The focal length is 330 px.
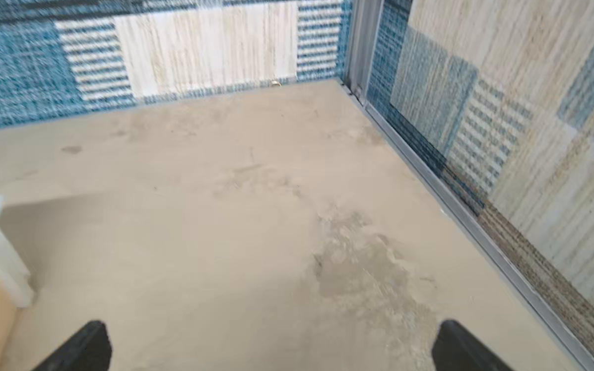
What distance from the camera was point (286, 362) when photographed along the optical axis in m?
0.241

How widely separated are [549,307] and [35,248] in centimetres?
45.4

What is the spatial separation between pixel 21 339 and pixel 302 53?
0.439 meters

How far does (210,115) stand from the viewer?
0.430 meters

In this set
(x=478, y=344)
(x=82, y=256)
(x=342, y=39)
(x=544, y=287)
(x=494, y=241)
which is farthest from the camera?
(x=342, y=39)

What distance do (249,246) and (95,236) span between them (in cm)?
14.1

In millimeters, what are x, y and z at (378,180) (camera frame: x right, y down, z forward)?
(85, -7, 367)

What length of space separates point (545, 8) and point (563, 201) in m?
0.147

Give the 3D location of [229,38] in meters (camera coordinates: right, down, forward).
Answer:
(-0.095, -0.193, 0.446)

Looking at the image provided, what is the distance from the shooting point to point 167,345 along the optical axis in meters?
0.242

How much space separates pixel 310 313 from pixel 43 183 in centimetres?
30.0

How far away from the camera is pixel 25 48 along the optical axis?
0.372m

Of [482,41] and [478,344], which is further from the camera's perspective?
[482,41]

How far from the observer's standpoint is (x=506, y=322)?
271mm

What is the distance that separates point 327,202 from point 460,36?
0.212 metres

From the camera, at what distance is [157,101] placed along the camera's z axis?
468 millimetres

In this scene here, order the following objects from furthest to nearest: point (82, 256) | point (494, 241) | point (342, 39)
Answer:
1. point (342, 39)
2. point (494, 241)
3. point (82, 256)

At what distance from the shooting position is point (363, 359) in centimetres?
24.6

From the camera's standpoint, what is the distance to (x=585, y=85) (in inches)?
10.21

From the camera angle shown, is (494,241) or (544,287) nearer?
(544,287)

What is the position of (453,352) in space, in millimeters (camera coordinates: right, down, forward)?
(39, 39, 94)

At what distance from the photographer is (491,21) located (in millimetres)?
316

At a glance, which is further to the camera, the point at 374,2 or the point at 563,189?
the point at 374,2
